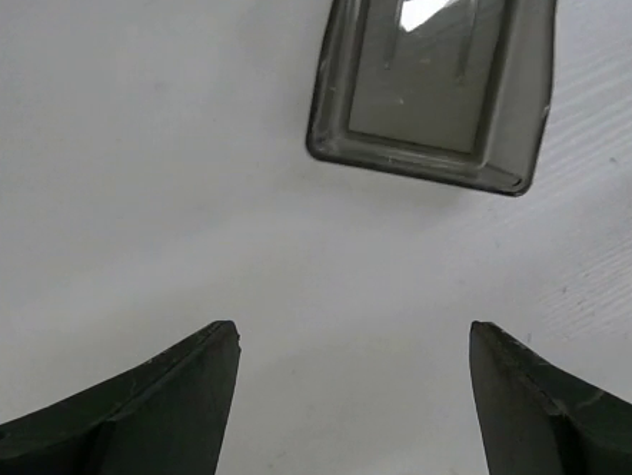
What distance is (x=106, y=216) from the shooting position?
27.2 cm

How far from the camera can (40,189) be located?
0.895ft

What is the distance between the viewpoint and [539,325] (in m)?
0.264

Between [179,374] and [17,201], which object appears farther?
[17,201]

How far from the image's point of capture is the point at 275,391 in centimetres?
28.2

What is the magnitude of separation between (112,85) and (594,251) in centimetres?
23.4

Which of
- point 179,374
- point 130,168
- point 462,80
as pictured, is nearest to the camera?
point 179,374

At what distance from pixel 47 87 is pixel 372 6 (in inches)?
5.82

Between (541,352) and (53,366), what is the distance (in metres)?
0.245

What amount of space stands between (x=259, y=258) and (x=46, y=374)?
0.413 ft

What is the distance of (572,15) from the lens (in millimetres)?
237

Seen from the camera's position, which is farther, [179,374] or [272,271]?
[272,271]

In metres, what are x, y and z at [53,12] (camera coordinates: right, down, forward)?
(-0.112, -0.096, 0.257)

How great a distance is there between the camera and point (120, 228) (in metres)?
0.273

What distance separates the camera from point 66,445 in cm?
7.2

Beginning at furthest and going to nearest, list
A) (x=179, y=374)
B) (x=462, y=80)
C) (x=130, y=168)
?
(x=130, y=168) → (x=462, y=80) → (x=179, y=374)

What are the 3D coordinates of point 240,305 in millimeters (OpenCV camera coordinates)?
(-36, 33, 275)

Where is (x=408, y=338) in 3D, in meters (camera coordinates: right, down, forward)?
(0.046, 0.050, 0.271)

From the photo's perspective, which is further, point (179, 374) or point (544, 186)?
point (544, 186)

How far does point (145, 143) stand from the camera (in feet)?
0.867

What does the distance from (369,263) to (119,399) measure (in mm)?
181

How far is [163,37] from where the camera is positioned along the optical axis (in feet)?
0.836

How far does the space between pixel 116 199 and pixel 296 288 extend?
0.304ft
